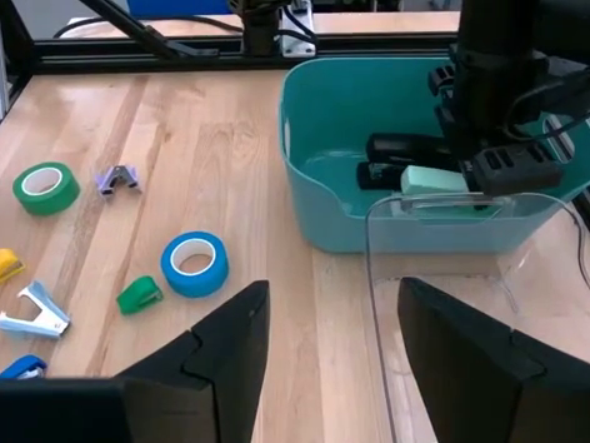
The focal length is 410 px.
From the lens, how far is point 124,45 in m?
0.64

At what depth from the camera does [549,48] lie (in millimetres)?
260

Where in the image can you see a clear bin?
(493, 312)

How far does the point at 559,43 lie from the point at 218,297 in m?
0.33

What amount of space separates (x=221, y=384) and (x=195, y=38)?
2.277 feet

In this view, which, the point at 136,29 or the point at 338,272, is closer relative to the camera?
the point at 338,272

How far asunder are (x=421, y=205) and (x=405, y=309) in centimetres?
25.4

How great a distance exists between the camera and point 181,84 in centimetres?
61.1

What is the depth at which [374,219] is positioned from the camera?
13.78 inches

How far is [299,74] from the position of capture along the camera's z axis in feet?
1.39

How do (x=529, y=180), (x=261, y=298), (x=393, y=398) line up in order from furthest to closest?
1. (x=393, y=398)
2. (x=529, y=180)
3. (x=261, y=298)

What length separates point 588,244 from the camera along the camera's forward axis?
0.43 meters

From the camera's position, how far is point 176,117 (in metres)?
0.56

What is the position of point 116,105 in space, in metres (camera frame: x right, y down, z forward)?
(-0.256, -0.166, 0.579)

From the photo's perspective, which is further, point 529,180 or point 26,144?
point 26,144

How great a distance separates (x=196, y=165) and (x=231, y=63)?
219 millimetres

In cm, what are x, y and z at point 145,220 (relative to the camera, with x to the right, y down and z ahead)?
(-16.6, -0.1, 44.7)

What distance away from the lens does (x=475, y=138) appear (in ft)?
1.06
